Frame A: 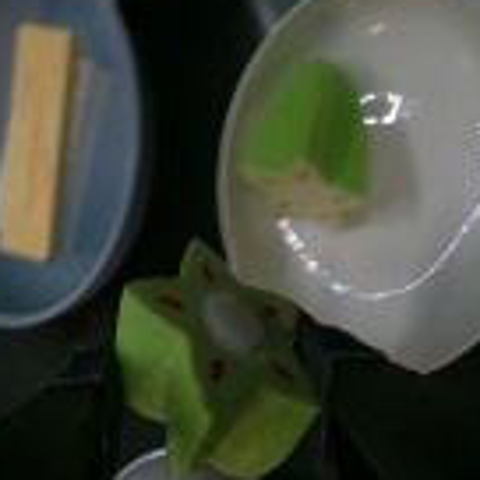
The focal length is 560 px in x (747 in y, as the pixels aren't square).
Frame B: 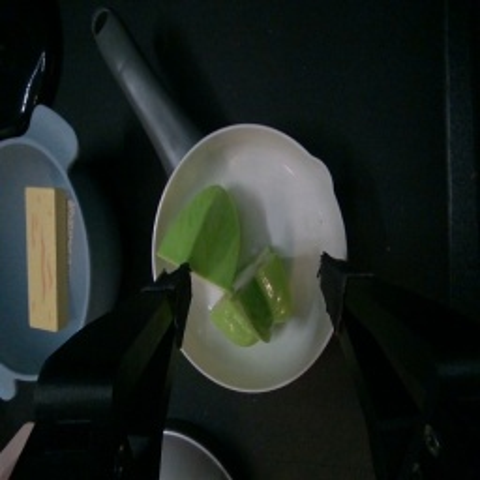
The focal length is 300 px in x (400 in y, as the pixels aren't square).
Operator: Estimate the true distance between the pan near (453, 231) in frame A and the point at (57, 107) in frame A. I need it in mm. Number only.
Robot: 174
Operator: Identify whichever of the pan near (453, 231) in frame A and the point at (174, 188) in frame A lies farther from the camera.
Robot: point at (174, 188) in frame A
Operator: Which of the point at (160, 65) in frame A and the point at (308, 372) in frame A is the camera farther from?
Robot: point at (160, 65) in frame A
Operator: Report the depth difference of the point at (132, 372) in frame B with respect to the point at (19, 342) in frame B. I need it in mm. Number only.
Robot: -137
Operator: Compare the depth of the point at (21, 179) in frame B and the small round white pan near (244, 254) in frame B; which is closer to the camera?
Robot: small round white pan near (244, 254) in frame B
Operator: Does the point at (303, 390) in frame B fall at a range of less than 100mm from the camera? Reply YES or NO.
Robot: NO.
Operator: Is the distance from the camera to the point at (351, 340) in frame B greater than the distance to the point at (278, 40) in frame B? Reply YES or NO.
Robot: NO.
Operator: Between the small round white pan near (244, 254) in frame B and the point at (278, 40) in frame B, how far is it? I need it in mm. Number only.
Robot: 105
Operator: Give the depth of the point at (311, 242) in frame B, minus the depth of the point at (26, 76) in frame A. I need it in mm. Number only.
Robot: -74
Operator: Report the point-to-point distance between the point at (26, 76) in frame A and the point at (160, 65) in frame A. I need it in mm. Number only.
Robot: 65
